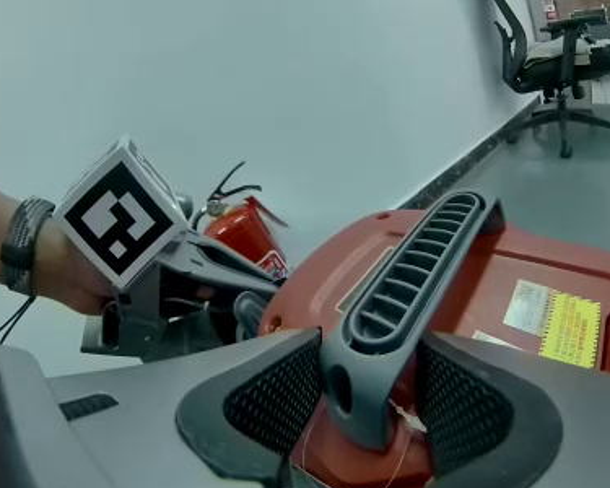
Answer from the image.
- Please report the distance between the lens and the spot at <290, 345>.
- 3.9 inches
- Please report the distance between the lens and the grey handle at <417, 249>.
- 4.2 inches
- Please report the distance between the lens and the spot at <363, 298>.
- 4.2 inches
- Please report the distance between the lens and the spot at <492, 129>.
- 39.2 inches
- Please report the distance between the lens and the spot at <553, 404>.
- 1.5 inches
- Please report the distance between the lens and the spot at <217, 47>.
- 18.6 inches
